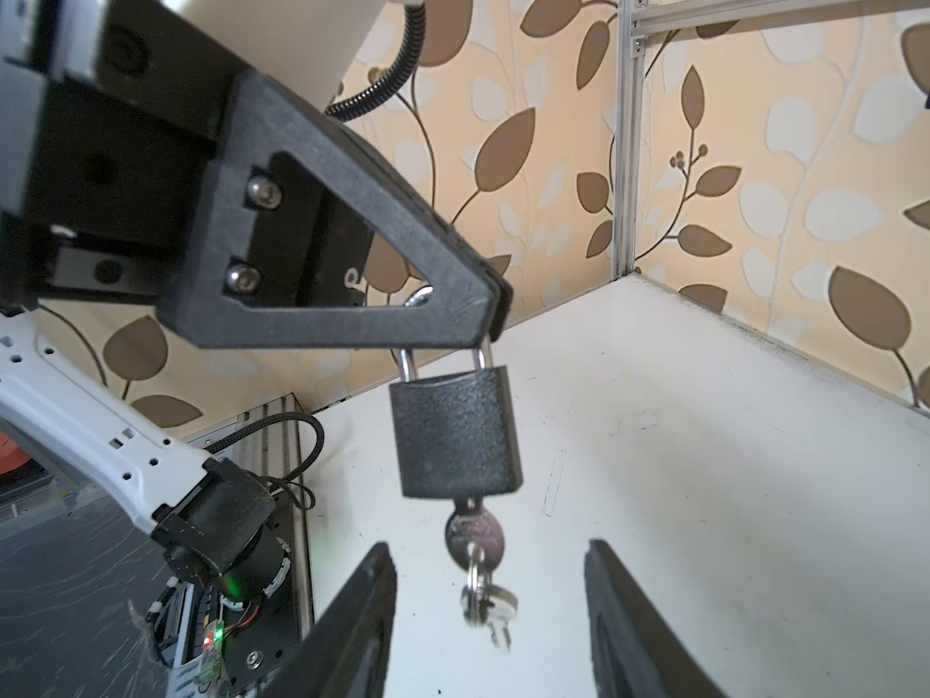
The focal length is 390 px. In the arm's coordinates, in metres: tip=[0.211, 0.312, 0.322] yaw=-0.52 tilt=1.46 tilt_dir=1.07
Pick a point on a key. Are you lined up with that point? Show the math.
Key: pixel (473, 535)
Spot straight below the gripper: (487, 567)
Offset right in the image ~ -0.003 m
Offset up in the image ~ 0.007 m
Image right, in the arm's axes = (cos(yaw), sin(yaw)) = (cos(-0.52), sin(-0.52)) = (0.868, -0.497)
Image up, in the arm's axes = (-sin(yaw), cos(yaw)) = (0.497, 0.868)
Move = offset right * image right + offset up * image up = -0.003 * (0.868, -0.497) + 0.007 * (0.497, 0.868) = (0.001, 0.008) m
Target = tip + move = (0.211, 0.312) + (0.001, 0.008) = (0.212, 0.320) m
Length of the move = sqrt(0.001**2 + 0.008**2) = 0.008 m
Lined up (within 0.02 m)? 0.008 < 0.02, so yes
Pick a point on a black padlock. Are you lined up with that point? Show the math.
Black padlock: pixel (453, 433)
Spot straight below the gripper: (487, 567)
Offset right in the image ~ -0.004 m
Offset up in the image ~ 0.015 m
Image right, in the arm's axes = (cos(yaw), sin(yaw)) = (cos(-0.52), sin(-0.52)) = (0.868, -0.497)
Image up, in the arm's axes = (-sin(yaw), cos(yaw)) = (0.497, 0.868)
Move = offset right * image right + offset up * image up = -0.004 * (0.868, -0.497) + 0.015 * (0.497, 0.868) = (0.004, 0.015) m
Target = tip + move = (0.211, 0.312) + (0.004, 0.015) = (0.215, 0.327) m
Length of the move = sqrt(0.004**2 + 0.015**2) = 0.016 m
Lined up (within 0.02 m)? 0.016 < 0.02, so yes
